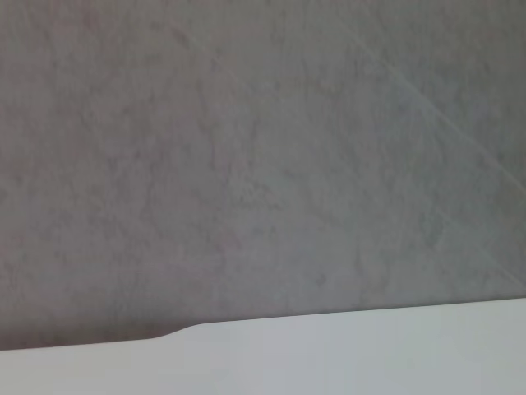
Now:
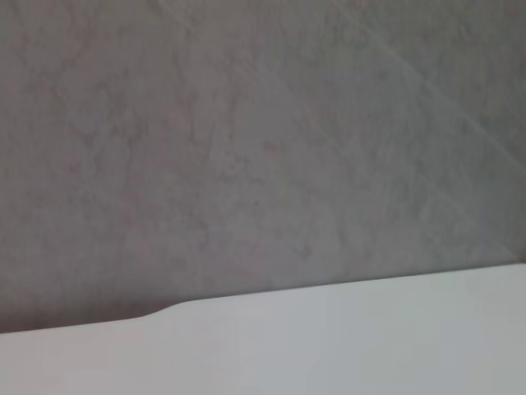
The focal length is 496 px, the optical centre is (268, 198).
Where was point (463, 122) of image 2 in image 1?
[480, 156]
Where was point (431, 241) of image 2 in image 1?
[446, 273]
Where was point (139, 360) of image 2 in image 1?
[153, 383]
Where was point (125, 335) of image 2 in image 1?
[139, 356]
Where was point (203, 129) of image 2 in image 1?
[223, 156]
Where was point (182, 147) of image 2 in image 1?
[202, 173]
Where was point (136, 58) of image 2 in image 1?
[161, 86]
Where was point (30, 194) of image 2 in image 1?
[53, 214]
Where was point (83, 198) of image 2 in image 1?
[104, 219]
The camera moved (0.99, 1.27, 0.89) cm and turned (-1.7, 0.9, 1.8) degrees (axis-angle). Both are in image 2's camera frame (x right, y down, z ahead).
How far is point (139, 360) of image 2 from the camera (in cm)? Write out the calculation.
Same point in image 1: (153, 383)
Lens distortion: small
Corrected for the turn = (153, 383) rotated by (1.7, -0.9, -1.8) degrees = (152, 371)
Parallax in x = 152 - 139 = 13 px
Pixels from centre = 152 - 268 = -116 px
Depth = (focal length * move right - pixels from centre * move ahead) / parallax = (496 * 0.99 - (-116) * 0.89) / 13 = (491.04 - (-103.24)) / 13 = 594.28 / 13 = 45.7 cm
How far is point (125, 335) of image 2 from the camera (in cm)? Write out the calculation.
Same point in image 1: (139, 356)
Lens distortion: small
Corrected for the turn = (139, 356) rotated by (1.7, -0.9, -1.8) degrees = (137, 345)
Parallax in x = 137 - 125 = 12 px
Pixels from centre = 137 - 268 = -131 px
Depth = (focal length * move right - pixels from centre * move ahead) / parallax = (496 * 0.99 - (-131) * 0.89) / 12 = (491.04 - (-116.59)) / 12 = 607.63 / 12 = 50.6 cm
